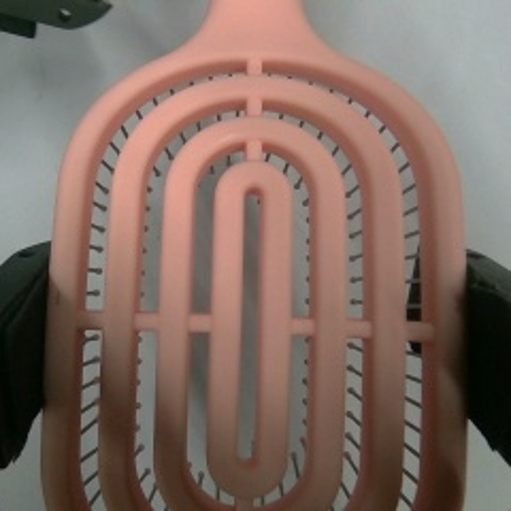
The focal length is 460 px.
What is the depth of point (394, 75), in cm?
14.7
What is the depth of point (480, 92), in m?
0.146
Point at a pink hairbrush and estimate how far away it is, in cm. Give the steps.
Location: (256, 133)
Edge pixels: (54, 255), (463, 255)
Apparent size = 463 - 54 = 409 px
Real size ≈ 7.0 cm
Depth = focal length × real size / apparent size = 460 × 7.0 / 409 = 7.9 cm
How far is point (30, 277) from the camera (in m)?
0.078
